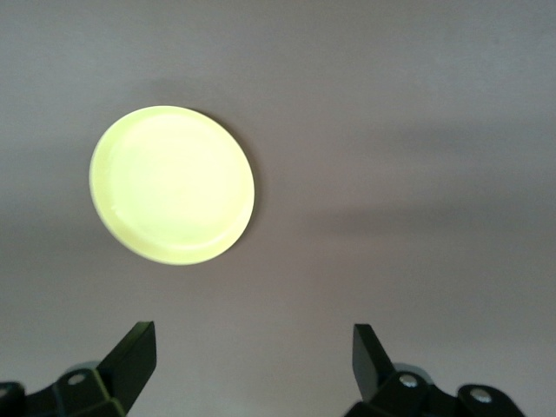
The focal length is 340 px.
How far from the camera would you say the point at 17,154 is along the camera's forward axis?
15.37 inches

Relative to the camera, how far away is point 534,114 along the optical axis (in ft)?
1.199

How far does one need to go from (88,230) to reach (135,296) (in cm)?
10.5

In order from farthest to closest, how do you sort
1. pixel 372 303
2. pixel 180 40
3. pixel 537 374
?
pixel 537 374, pixel 372 303, pixel 180 40

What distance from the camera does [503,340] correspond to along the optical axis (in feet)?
1.496

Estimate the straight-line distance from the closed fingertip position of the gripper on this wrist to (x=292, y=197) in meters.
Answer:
0.250

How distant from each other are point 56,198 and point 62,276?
10.8cm

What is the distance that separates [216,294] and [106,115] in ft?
0.833

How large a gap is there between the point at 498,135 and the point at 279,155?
0.247 meters

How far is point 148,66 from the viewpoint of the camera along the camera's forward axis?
0.358m

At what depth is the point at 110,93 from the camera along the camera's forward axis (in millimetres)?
368

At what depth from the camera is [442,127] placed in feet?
1.219

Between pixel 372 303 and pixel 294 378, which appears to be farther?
pixel 294 378

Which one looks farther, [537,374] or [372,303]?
[537,374]

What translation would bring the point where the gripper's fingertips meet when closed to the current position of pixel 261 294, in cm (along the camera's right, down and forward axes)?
(-1.3, 5.1, 27.8)

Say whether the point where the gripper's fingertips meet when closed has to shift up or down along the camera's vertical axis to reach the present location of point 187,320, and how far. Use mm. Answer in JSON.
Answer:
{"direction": "down", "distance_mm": 90}

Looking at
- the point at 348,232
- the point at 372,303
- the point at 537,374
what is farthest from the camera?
the point at 537,374

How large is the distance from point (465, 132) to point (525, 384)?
381 millimetres

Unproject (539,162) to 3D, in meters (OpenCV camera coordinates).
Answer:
(0.297, -0.055, 0.381)

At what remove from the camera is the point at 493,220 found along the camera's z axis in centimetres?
40.4

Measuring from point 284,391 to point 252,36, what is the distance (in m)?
0.471

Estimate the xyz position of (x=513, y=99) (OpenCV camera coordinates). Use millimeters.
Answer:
(253, -120, 361)

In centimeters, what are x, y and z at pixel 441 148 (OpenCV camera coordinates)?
(18.3, -6.9, 37.9)

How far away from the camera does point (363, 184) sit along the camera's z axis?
15.50 inches

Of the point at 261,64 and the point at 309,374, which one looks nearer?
the point at 261,64

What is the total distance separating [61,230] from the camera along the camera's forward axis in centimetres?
41.9

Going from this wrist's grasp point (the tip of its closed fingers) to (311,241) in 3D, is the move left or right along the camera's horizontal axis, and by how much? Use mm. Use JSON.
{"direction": "right", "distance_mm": 49}
